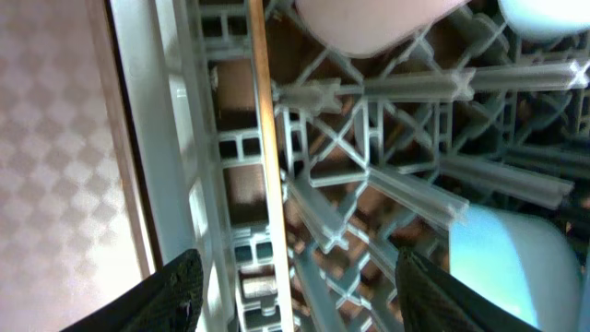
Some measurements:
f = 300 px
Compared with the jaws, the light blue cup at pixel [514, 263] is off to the right.
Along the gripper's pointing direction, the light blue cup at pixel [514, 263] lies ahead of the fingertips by 2.6cm.
